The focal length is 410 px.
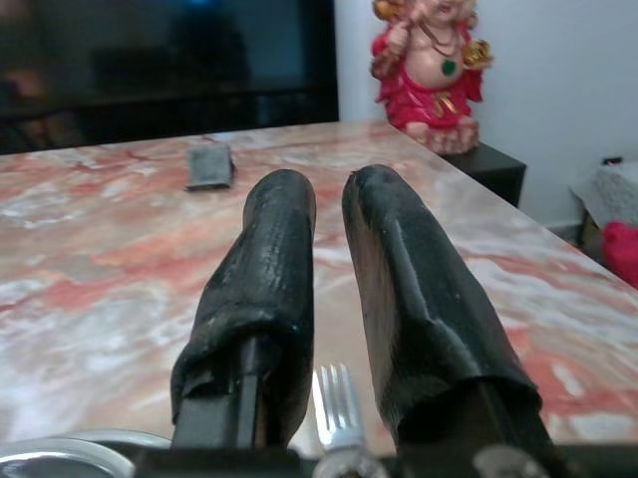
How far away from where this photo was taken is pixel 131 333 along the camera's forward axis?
0.984 ft

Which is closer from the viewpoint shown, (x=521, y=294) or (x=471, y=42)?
(x=521, y=294)

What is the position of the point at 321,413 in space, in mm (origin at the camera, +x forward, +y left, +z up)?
(231, -2, -104)

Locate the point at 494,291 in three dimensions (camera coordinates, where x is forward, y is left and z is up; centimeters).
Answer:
(32.7, -14.6, -4.6)

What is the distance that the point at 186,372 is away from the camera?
2.72 inches

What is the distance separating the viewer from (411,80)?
106.6 cm

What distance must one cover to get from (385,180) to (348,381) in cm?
19.1

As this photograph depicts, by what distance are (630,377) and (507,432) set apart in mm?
257

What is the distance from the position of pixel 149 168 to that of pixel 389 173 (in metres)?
0.626

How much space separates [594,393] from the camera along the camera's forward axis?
0.778 feet

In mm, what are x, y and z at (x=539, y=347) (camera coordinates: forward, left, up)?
(271, -152, -77)

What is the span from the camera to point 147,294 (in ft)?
1.121

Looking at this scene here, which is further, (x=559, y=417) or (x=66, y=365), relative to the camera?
(x=66, y=365)

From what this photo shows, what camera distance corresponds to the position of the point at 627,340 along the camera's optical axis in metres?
0.273

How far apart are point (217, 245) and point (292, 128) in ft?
1.589

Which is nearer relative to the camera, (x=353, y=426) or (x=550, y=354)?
(x=353, y=426)

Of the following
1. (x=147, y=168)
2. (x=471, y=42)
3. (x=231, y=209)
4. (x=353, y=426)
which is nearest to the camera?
(x=353, y=426)

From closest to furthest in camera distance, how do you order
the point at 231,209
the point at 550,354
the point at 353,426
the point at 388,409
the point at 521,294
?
1. the point at 388,409
2. the point at 353,426
3. the point at 550,354
4. the point at 521,294
5. the point at 231,209

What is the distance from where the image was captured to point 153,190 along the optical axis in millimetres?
553

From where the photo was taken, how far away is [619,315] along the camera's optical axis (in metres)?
0.295

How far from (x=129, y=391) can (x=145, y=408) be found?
0.065 feet

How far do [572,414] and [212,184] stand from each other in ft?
1.503

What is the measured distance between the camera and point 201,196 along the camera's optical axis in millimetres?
526
